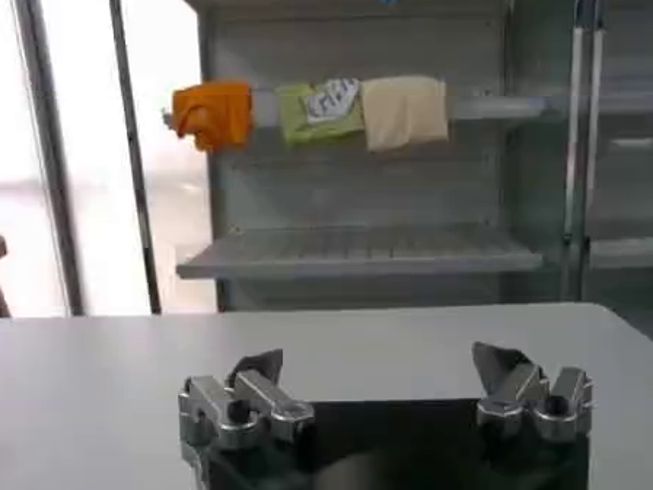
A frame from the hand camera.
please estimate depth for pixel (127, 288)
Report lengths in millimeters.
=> 1916 millimeters.
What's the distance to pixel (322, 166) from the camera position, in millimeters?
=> 1490 millimeters.
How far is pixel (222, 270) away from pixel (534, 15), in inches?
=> 39.8 inches.
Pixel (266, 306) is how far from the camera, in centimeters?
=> 157.2 centimeters.
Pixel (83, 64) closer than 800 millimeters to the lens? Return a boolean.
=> False
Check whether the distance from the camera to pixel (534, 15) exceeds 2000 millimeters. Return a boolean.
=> False
